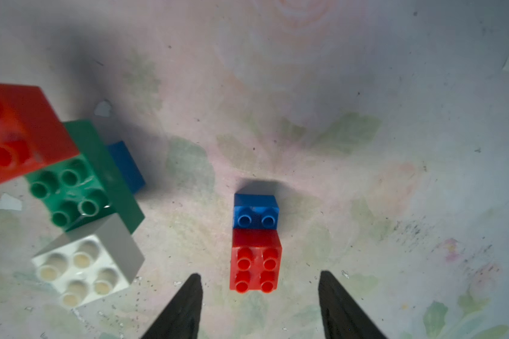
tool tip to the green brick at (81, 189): 3.9 inches
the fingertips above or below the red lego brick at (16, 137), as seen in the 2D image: below
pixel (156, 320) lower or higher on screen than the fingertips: lower
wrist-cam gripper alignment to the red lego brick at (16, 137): 3.6 inches to the left, then 2.4 inches up
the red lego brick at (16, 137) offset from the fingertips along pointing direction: 0.4 inches
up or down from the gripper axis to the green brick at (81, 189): up
